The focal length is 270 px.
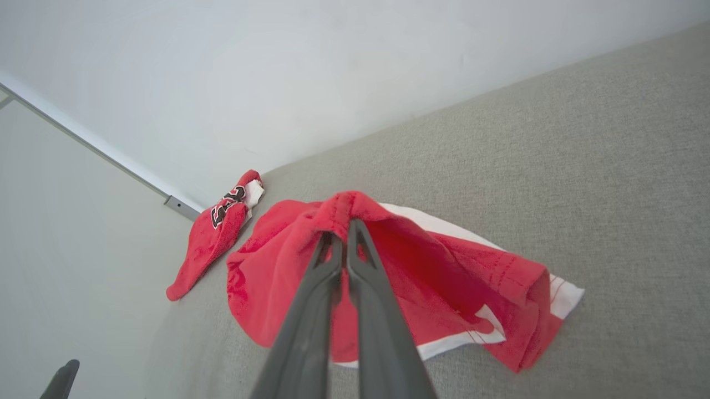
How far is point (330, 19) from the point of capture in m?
0.43

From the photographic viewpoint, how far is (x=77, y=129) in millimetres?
840

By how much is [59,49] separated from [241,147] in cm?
50.7

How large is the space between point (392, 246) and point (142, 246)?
1.10 metres

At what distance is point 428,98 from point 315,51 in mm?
221

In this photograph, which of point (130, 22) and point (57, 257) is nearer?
point (130, 22)

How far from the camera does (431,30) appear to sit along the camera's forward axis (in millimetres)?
409

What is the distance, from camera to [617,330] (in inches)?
5.66

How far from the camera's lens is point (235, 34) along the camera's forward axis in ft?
1.63

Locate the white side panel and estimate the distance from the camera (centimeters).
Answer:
(560, 288), 16.6 centimeters

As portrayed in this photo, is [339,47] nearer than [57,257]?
Yes

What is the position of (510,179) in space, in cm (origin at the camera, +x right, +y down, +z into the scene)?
(13.6, -1.7, 23.5)

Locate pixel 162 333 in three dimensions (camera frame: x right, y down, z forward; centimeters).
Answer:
(-33.9, 24.0, 46.9)

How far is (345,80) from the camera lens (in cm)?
51.1

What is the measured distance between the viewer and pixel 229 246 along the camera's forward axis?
0.47 metres

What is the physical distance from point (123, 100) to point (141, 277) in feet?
1.88

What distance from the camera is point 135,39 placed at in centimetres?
56.5

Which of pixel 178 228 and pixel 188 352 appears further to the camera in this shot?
pixel 178 228
